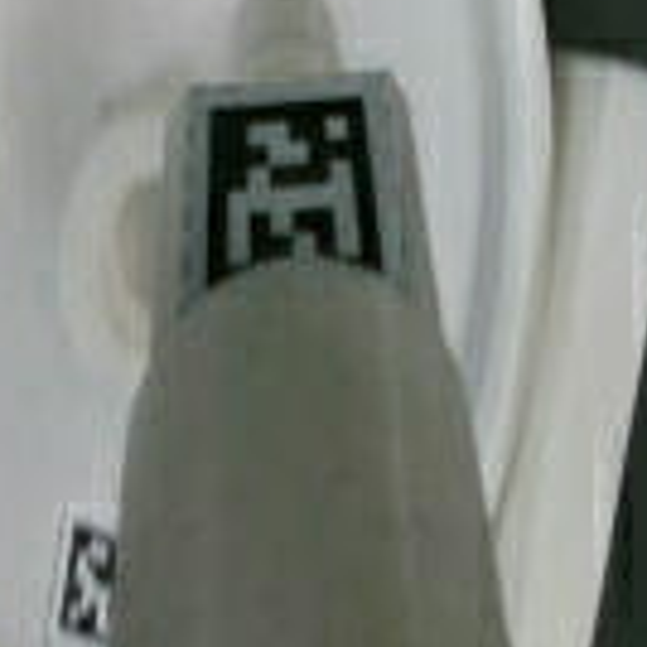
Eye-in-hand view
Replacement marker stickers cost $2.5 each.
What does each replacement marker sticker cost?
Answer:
Each replacement marker sticker costs $2.5.
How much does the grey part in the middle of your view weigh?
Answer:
I can't tell its weight from a photo.
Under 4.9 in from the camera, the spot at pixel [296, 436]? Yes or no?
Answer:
yes
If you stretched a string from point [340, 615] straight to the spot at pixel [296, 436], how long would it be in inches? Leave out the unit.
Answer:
0.5
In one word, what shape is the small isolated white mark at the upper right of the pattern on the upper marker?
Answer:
Square
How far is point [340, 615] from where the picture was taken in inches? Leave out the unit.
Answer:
2.7
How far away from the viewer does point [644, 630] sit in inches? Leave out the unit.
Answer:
9.9
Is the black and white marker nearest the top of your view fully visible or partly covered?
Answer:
It is partly covered, with its lower edge hidden behind the rounded grey part in front of it.
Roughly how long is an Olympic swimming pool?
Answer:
An Olympic swimming pool is 50 metres long.
